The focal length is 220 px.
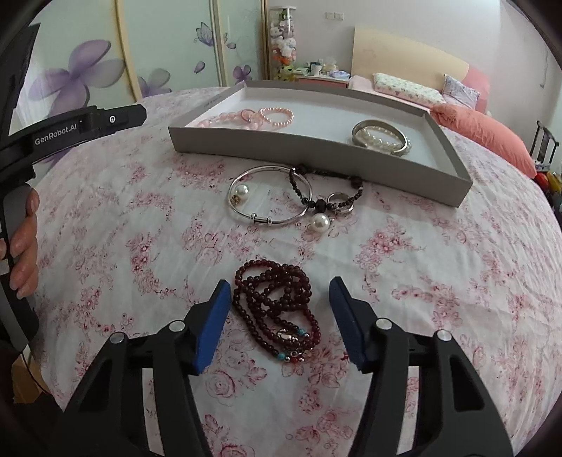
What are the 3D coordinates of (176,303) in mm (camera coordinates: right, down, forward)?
(-65, 47, 119)

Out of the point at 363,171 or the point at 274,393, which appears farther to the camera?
the point at 363,171

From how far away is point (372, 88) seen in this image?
1.373 meters

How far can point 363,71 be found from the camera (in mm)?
1542

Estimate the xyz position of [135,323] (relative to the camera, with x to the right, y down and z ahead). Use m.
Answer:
(-0.095, 0.062, 0.108)

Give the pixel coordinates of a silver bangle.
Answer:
(270, 193)

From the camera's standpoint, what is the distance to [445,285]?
0.118 m

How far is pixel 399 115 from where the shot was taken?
0.281 meters

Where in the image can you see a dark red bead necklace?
(281,309)

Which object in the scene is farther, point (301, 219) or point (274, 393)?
point (301, 219)

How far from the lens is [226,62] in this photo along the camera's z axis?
4.047 ft

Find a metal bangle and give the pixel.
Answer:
[380, 137]

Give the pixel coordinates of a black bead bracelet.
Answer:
(326,191)

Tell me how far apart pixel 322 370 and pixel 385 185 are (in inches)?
6.34

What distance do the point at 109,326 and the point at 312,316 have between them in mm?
138

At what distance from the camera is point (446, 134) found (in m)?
0.283

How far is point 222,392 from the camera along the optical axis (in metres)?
0.087

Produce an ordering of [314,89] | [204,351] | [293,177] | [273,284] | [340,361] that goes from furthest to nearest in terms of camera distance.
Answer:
[314,89]
[293,177]
[273,284]
[340,361]
[204,351]

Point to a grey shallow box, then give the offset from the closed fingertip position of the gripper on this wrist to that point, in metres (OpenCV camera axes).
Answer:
(316, 148), offset (0.029, -0.105, 0.046)

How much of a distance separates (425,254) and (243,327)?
0.137 m

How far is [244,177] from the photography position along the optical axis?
19.3 centimetres

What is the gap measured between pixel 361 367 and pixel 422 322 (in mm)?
75
